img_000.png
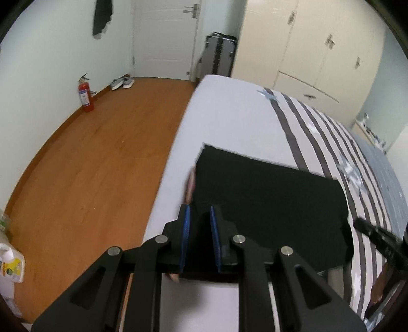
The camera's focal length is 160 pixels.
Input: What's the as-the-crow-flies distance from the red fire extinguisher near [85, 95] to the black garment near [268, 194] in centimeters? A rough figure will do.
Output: 160 cm.
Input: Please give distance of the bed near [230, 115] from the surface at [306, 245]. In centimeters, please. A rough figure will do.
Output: 40 cm.
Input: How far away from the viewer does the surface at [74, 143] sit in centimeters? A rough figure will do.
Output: 94 cm.
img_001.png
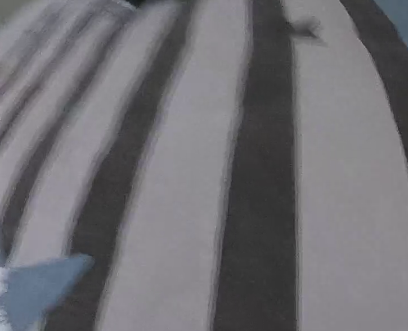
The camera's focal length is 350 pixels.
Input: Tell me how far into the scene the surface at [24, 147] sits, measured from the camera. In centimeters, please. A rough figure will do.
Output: 33 cm.
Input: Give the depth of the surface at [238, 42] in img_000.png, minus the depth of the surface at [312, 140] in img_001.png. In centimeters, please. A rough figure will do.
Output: 71 cm.
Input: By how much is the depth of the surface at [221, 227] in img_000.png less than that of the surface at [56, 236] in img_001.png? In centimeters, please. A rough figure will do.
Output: 14 cm.
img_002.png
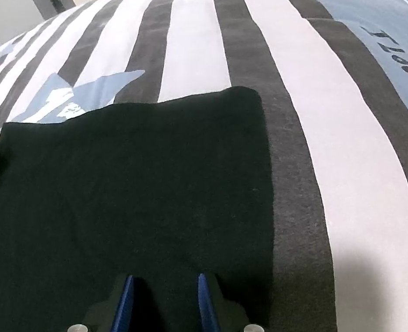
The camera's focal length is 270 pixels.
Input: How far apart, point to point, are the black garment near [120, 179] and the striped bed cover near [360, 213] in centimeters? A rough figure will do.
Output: 14 cm.
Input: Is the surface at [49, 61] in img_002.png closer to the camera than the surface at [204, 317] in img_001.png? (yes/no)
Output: No.
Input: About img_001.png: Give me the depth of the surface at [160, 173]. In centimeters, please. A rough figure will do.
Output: 23 cm.
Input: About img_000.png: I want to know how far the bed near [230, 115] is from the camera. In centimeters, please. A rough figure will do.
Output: 44 cm.
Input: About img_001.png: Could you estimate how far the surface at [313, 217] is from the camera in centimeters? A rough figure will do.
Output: 17 cm.
